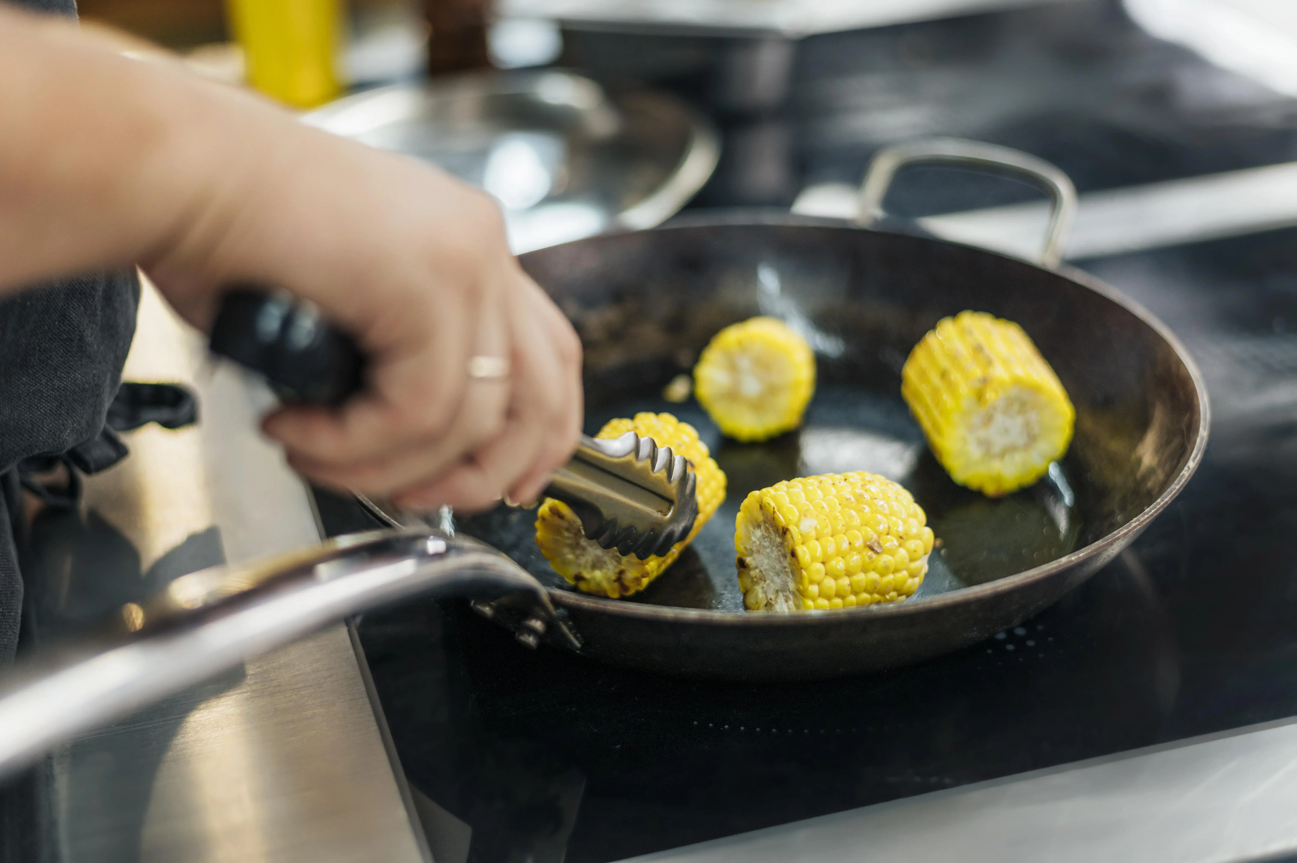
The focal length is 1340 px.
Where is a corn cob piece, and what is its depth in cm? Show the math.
Pixel: (830, 544)
Opposite edges: (737, 549), (931, 534)
Size in the image = √((931 − 737)² + (549 − 534)²) = 195 px
True size ≈ 6.8 cm
Depth = focal length × true size / size in the image = 1340 × 6.8 / 195 = 46.7 cm
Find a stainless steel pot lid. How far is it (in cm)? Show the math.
Pixel: (542, 148)
Opposite edges: (305, 117), (710, 175)
Size in the image = √((710 − 305)² + (175 − 117)²) = 409 px
True size ≈ 26.4 cm
Depth = focal length × true size / size in the image = 1340 × 26.4 / 409 = 86.5 cm
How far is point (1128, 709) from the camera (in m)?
0.45
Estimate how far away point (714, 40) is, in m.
0.89
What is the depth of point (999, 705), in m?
0.45
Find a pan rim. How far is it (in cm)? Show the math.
Pixel: (951, 595)
Opposite edges: (546, 589), (1200, 376)
Size in the image = √((1200 − 546)² + (589 − 376)²) = 688 px
True size ≈ 21.4 cm
Depth = focal length × true size / size in the image = 1340 × 21.4 / 688 = 41.7 cm
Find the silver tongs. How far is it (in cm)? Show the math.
Pixel: (591, 479)
Opposite edges: (218, 316), (693, 522)
Size in the image = √((693 − 218)² + (522 − 316)²) = 518 px
True size ≈ 16.8 cm
Depth = focal length × true size / size in the image = 1340 × 16.8 / 518 = 43.5 cm
